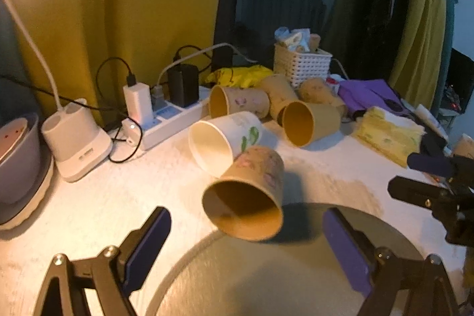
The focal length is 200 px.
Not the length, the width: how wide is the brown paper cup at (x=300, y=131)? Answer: Somewhere near 6.1 cm.
